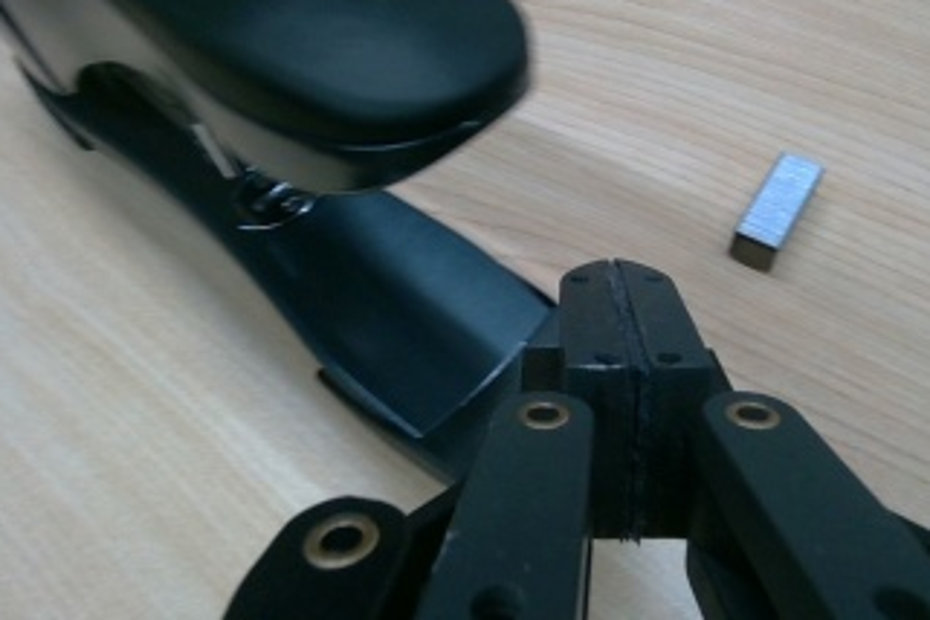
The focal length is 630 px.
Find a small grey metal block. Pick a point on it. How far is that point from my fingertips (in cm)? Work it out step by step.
Where the fingertips would meet: at (607, 308), depth ≈ 11.2 cm
Small grey metal block: at (792, 181), depth ≈ 17.6 cm
Forward = object depth - fingertip depth = 17.6 - 11.2 = 6.4 cm
Right of the fingertips ≈ 5.7 cm
Down from the fingertips ≈ -3.2 cm
Distance = √(forward² + right² + down²) = √(6.4² + 5.7² + (-3.2)²) = 9.1 cm
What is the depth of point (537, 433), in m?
0.07
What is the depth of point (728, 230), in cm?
17.9
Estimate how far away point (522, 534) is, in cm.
5.2
